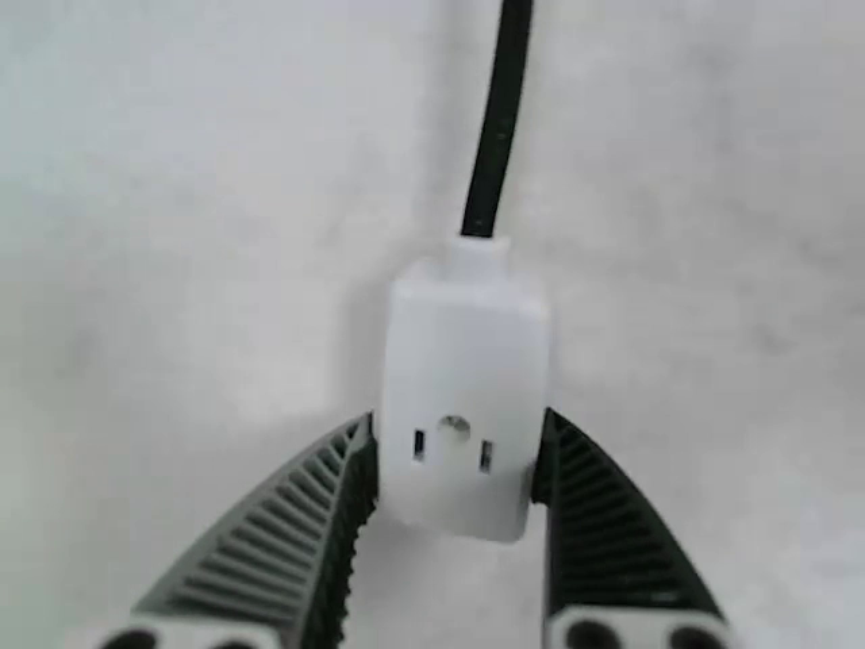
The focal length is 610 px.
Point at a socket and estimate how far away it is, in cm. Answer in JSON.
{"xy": [457, 394], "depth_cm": 10.9}
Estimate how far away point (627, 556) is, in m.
0.088
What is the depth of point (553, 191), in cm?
11.1
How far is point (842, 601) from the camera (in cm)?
15.4
